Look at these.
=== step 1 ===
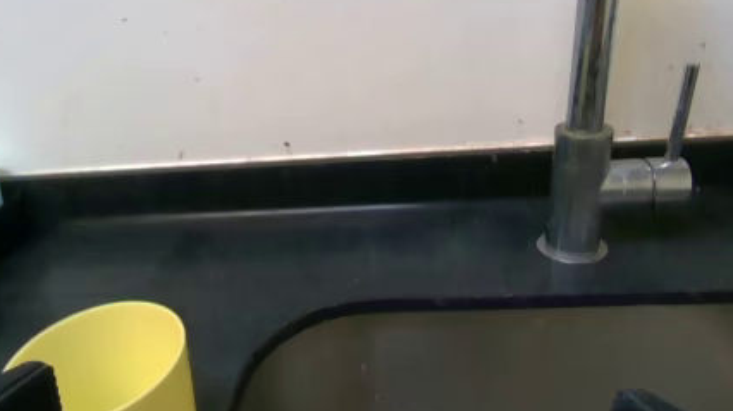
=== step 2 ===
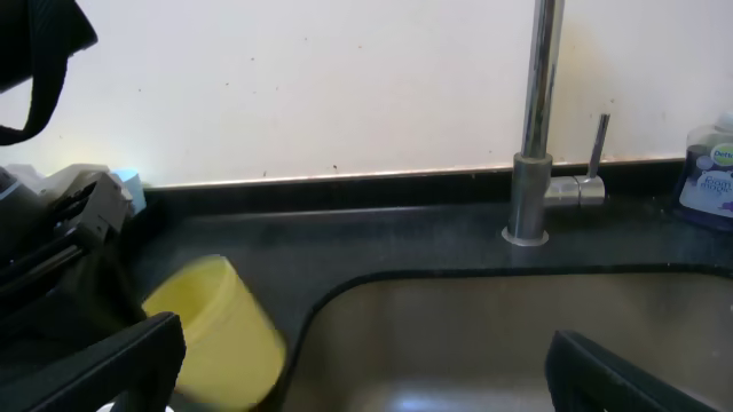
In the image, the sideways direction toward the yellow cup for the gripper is left.
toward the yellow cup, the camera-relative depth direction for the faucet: closer
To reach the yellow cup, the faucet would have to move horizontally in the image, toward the left.
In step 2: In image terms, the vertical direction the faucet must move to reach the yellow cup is down.
